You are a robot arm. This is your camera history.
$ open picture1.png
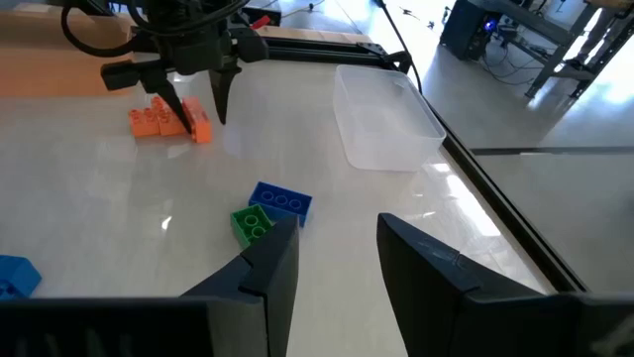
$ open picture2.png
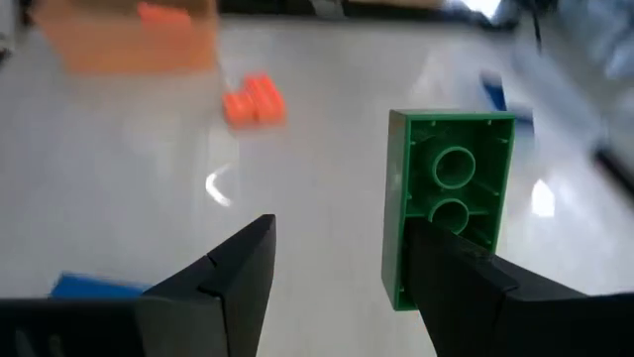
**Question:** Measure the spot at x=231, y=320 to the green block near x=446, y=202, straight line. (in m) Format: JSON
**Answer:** {"result_m": 0.07}

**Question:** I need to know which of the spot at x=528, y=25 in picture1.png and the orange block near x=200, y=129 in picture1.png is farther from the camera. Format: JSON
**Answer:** {"result": "spot at x=528, y=25 in picture1.png"}

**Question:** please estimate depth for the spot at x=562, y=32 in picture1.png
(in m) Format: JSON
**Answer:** {"result_m": 2.51}

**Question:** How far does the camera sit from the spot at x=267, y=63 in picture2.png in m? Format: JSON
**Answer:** {"result_m": 0.44}

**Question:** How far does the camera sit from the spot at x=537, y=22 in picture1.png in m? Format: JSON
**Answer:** {"result_m": 2.66}

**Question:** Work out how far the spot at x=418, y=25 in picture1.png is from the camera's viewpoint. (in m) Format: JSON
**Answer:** {"result_m": 3.69}

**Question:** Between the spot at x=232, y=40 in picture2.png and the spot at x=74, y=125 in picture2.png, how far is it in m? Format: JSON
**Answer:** {"result_m": 0.24}

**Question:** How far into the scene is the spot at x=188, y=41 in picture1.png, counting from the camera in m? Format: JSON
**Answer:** {"result_m": 0.30}

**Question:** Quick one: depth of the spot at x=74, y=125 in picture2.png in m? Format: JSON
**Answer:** {"result_m": 0.33}

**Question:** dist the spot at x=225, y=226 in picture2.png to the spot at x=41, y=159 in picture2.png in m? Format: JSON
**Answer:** {"result_m": 0.19}

